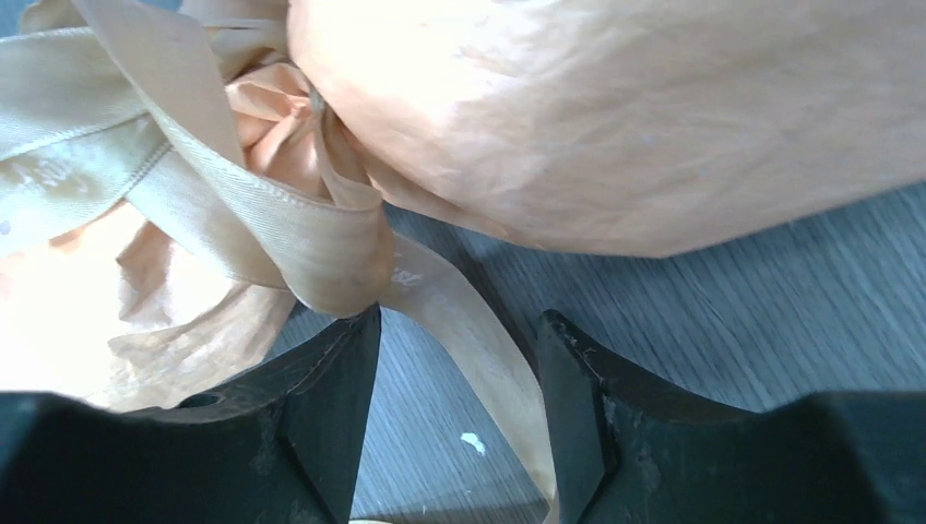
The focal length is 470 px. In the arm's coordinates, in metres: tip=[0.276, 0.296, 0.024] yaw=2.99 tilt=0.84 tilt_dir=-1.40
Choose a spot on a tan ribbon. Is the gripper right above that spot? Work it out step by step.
Tan ribbon: at (117, 114)
Spot straight below the gripper: (460, 314)
Gap right in the image ≈ -0.054 m
Gap up in the image ≈ 0.053 m
Image right, in the arm's axes = (cos(yaw), sin(yaw)) = (cos(2.99), sin(2.99)) = (-0.989, 0.151)
Image up, in the arm's axes = (-sin(yaw), cos(yaw)) = (-0.151, -0.989)
Move = gap right × image right + gap up × image up = -0.054 × (-0.989, 0.151) + 0.053 × (-0.151, -0.989) = (0.045, -0.061) m
Target = tip + move = (0.276, 0.296) + (0.045, -0.061) = (0.321, 0.235) m
Length of the move = √(0.045² + (-0.061)²) = 0.076 m
Lined up (within 0.02 m)? 0.076 ≥ 0.02, so no
